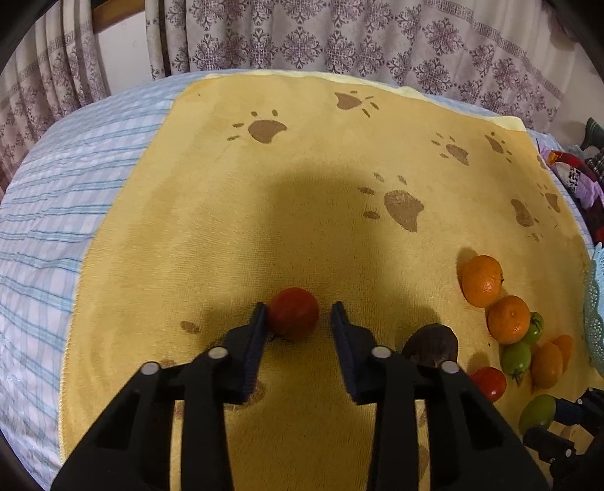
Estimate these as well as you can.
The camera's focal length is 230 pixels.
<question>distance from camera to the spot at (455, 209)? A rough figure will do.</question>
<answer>Roughly 18 cm from the viewpoint.</answer>
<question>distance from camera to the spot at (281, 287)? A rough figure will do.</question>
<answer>Roughly 13 cm from the viewpoint.</answer>
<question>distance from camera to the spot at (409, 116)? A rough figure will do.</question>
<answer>Roughly 25 cm from the viewpoint.</answer>
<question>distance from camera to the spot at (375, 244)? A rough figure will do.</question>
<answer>Roughly 15 cm from the viewpoint.</answer>
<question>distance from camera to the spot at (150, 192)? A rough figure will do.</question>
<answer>Roughly 16 cm from the viewpoint.</answer>
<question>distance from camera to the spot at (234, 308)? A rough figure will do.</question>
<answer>Roughly 12 cm from the viewpoint.</answer>
